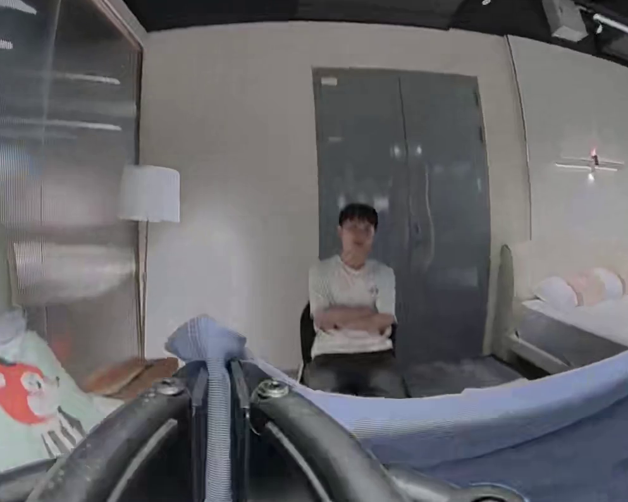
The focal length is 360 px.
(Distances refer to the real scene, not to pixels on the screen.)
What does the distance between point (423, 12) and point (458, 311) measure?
2393 mm

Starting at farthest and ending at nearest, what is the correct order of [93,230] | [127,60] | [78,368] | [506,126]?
[506,126] > [127,60] > [93,230] > [78,368]

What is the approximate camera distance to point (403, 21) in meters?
2.547

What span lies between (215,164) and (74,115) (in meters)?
1.119

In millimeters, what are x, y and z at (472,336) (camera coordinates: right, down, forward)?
(1360, 722, 2868)

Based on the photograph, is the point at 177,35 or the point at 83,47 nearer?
the point at 83,47

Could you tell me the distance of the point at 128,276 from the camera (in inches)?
88.60

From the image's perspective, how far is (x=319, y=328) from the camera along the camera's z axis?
5.513 ft

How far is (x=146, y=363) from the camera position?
1600 millimetres

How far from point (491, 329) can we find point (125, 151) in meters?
3.234

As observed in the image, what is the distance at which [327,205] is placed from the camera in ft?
8.605

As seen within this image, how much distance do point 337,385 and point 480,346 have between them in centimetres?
203.7

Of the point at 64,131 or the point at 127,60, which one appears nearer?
the point at 64,131

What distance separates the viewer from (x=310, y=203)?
102.49 inches

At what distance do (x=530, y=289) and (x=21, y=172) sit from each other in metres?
3.361

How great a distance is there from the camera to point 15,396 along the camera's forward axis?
0.590 m

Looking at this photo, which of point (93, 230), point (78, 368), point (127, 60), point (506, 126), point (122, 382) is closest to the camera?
point (122, 382)

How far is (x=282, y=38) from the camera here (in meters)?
2.499

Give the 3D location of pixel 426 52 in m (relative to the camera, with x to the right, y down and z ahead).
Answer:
(1.019, -1.598, 2.643)

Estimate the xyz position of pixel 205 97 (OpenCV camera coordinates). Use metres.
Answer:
(-0.794, -1.168, 2.467)

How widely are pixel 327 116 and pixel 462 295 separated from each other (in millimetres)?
1772

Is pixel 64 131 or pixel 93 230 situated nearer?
pixel 64 131

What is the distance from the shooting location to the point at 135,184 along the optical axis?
1.713m
